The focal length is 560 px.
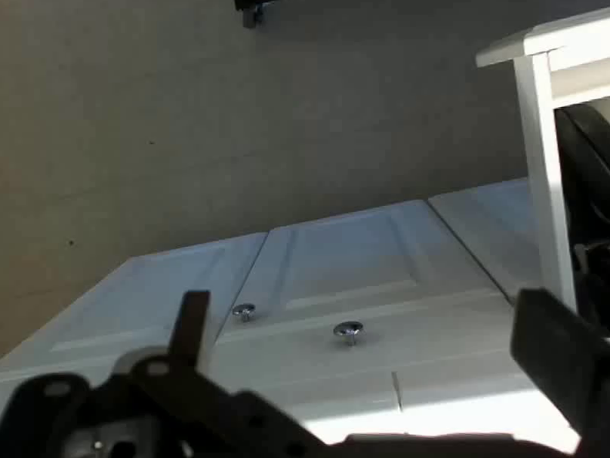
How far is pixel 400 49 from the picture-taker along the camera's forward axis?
1.30 m

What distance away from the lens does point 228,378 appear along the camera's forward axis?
56.0 centimetres

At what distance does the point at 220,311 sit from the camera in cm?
78.8

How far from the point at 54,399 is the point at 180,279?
94.3 cm

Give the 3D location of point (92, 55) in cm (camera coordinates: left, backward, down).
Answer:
(51.7, -134.7, -42.1)

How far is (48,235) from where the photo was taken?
4.772 ft

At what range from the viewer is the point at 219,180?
54.77 inches

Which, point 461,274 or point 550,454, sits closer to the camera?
point 550,454

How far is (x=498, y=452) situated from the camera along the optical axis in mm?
95

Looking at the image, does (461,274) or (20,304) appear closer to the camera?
(461,274)

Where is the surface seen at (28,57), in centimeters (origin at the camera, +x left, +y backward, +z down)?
(68.5, -135.9, -42.5)

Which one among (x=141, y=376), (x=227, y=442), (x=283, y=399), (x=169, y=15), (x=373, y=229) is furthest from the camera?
(x=169, y=15)

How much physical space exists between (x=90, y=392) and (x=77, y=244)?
4.787ft

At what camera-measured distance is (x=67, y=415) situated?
96 mm

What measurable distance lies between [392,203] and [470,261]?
0.59m

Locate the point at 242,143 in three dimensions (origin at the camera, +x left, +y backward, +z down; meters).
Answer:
(0.152, -1.367, -0.206)

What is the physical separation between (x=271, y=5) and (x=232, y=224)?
1.718ft

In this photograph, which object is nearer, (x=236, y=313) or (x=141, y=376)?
(x=141, y=376)

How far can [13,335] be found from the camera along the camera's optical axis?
1.52m

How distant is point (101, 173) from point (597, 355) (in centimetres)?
141.6

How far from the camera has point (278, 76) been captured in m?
1.33

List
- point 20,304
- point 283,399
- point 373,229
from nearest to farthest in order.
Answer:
point 283,399, point 373,229, point 20,304

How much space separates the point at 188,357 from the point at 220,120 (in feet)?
4.20
